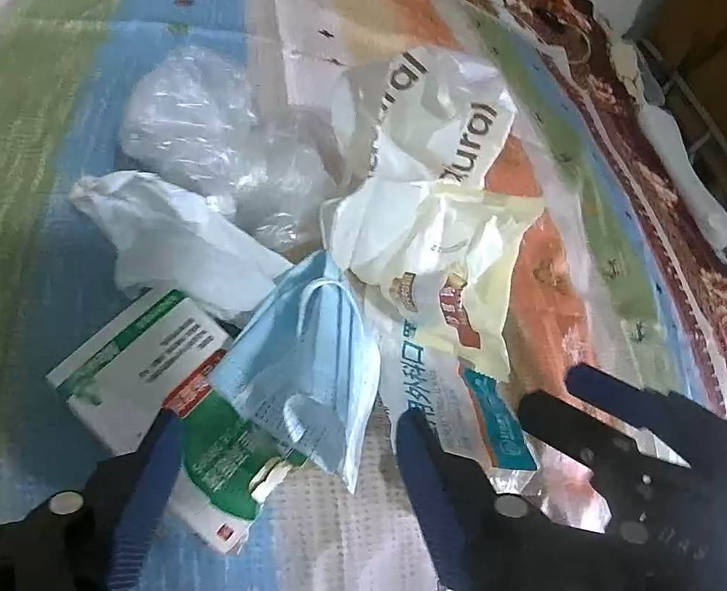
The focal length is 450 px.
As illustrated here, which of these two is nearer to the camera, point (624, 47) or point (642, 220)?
point (642, 220)

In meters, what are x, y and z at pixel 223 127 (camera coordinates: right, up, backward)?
(-0.062, 0.079, -0.189)

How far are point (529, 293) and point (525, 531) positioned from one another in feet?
1.01

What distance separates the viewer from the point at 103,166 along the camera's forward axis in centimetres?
21.5

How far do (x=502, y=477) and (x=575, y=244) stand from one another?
33.0 centimetres

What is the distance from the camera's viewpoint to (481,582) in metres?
0.06

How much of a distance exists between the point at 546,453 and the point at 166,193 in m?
0.28

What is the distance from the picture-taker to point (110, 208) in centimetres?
15.9

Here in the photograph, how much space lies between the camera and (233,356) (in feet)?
0.53

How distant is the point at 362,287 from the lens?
0.853 ft

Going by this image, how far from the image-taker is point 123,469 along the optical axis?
0.254 ft

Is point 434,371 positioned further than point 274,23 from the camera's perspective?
No

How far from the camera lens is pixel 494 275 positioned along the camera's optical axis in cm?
22.3

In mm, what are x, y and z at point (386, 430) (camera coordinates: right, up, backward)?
(13, -69, -224)

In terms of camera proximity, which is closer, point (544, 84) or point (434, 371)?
point (434, 371)

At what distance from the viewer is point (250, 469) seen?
0.16m

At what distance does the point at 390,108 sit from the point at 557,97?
24.34 inches

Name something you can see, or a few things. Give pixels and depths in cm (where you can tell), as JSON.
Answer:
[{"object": "pale yellow bag", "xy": [466, 259], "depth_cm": 21.2}, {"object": "clear crumpled plastic bag", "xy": [204, 121]}, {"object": "blue face mask", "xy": [306, 368], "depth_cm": 14.8}]
